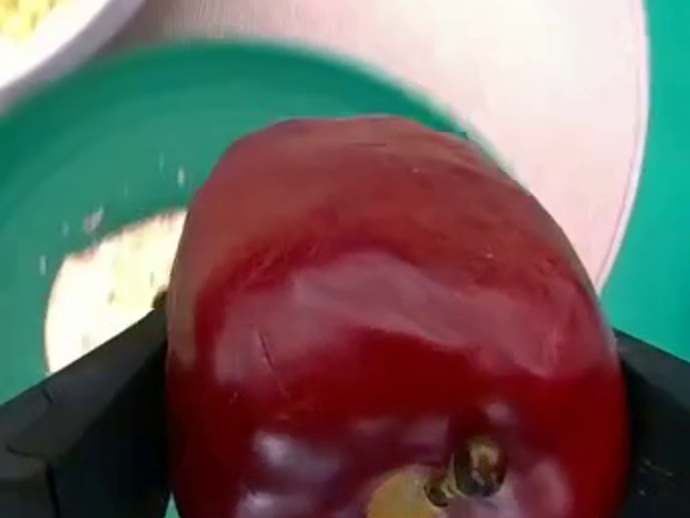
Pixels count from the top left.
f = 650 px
1. Judging by depth only, is point (417, 257) nearer to the viewer than point (605, 295)?
A) No
B) Yes
B)
2. Judging by depth only, is point (177, 325) nearer to the viewer than point (191, 147)?
A) No
B) Yes
B)
3. What's the spatial distance between point (511, 393) and point (605, 295)?
A) 0.828 m
B) 0.415 m
C) 0.209 m
D) 0.105 m
C)
4. How far is point (417, 257) away from point (191, 147)?
A) 0.173 m
B) 0.117 m
C) 0.079 m
D) 0.054 m
A)
5. Tell me how far it is between point (177, 325) and point (437, 263).
A) 0.011 m
B) 0.020 m
C) 0.062 m
D) 0.035 m
D)
6. Point (511, 393) — depth?
A) 0.126 m
B) 0.027 m
C) 0.075 m
D) 0.045 m
C)
7. Quick one: depth of point (437, 263)?
A) 0.010 m
B) 0.021 m
C) 0.080 m
D) 0.041 m
C)
8. distance camera point (355, 237)
A) 0.165 m
B) 0.082 m
B)
